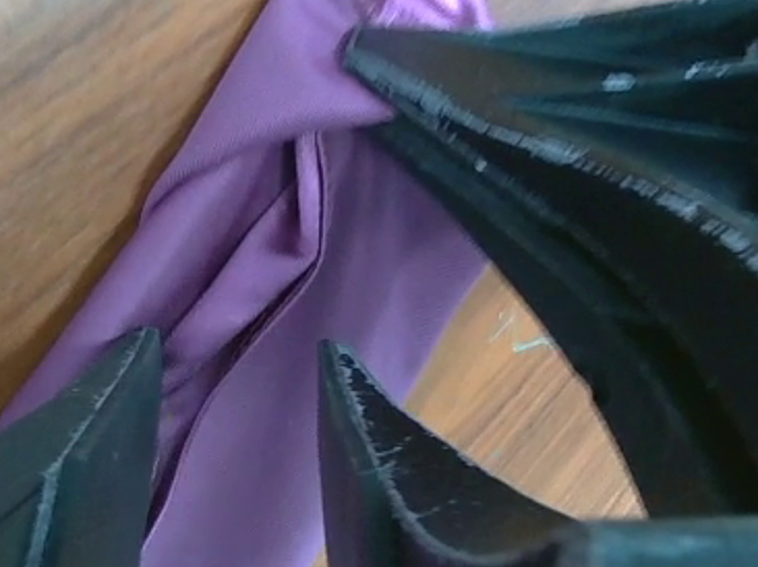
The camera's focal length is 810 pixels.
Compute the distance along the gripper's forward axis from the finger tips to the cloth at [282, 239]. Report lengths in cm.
2.6

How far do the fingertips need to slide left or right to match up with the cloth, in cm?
right: 0.9

